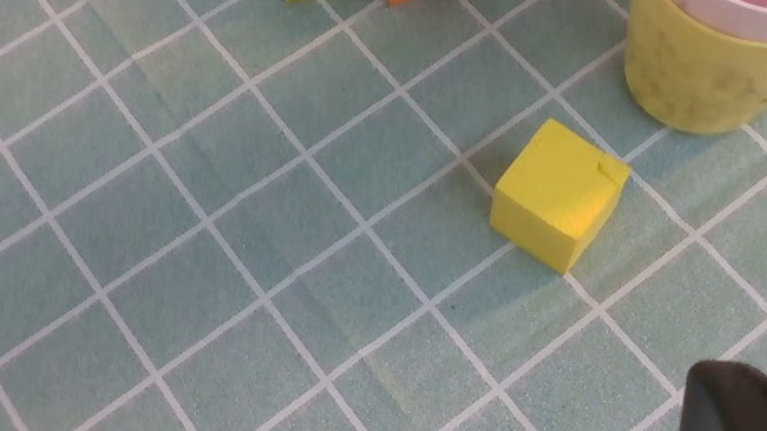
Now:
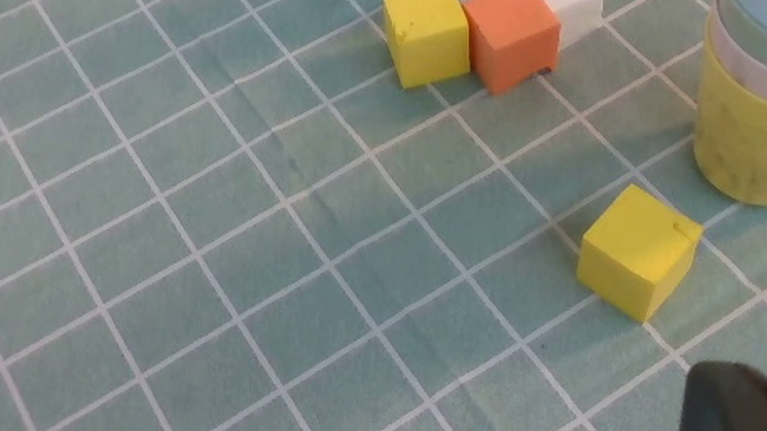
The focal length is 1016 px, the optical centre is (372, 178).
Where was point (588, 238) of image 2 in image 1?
[502, 188]
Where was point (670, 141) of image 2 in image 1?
[594, 54]
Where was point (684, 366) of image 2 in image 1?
[610, 323]
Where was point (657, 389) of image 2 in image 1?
[580, 351]
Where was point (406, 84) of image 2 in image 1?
out of view
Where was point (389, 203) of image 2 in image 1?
[274, 143]
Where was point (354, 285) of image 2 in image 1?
[236, 245]
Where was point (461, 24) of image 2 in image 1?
out of view
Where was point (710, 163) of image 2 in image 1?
[639, 84]
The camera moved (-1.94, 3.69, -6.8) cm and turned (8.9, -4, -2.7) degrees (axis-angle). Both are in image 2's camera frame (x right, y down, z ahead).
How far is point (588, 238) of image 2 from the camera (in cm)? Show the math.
Same point in image 1: (502, 188)
Lens distortion: small
Corrected for the turn = (502, 188) rotated by (-8.9, 4, 2.7) degrees = (573, 356)
Disparity in y = 356 − 238 = 118 px
Pixels from centre = 356 − 178 = 178 px
Depth = (focal length × move down − pixels from centre × move ahead) / disparity = (1016 × 3.69 − 178 × (-6.8)) / 118 = (3749.04 − (-1210.4)) / 118 = 4959.44 / 118 = 42.0 cm
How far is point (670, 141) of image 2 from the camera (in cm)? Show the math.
Same point in image 1: (594, 54)
Lens distortion: small
Corrected for the turn = (594, 54) rotated by (-8.9, 4, 2.7) degrees = (670, 224)
Disparity in y = 224 − 141 = 83 px
Pixels from centre = 224 − 178 = 46 px
Depth = (focal length × move down − pixels from centre × move ahead) / disparity = (1016 × 3.69 − 46 × (-6.8)) / 83 = (3749.04 − (-312.8)) / 83 = 4061.84 / 83 = 48.9 cm
